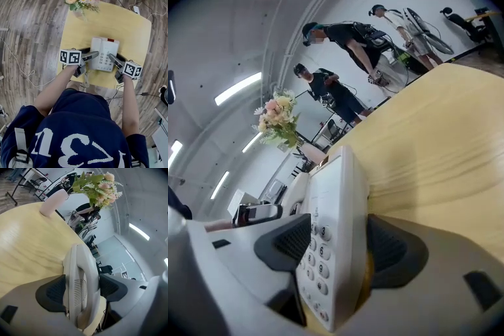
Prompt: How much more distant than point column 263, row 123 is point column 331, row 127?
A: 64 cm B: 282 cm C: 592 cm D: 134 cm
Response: B: 282 cm

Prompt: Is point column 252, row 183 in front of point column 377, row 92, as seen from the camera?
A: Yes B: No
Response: B: No

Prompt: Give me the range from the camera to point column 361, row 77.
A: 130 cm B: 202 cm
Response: B: 202 cm

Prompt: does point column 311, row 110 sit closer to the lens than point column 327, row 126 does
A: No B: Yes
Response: B: Yes

